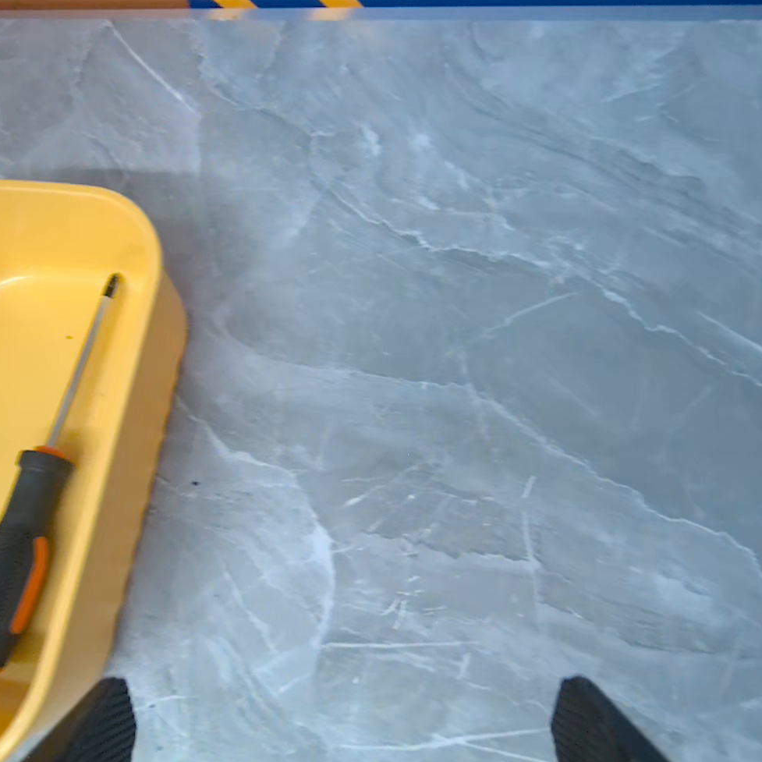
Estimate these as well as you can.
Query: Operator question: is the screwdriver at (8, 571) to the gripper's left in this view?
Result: yes
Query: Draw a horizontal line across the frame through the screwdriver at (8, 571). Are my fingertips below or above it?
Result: below
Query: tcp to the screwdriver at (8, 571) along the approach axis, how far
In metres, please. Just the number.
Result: 0.123
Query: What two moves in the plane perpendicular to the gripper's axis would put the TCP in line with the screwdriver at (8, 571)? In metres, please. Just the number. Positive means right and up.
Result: -0.156, -0.083
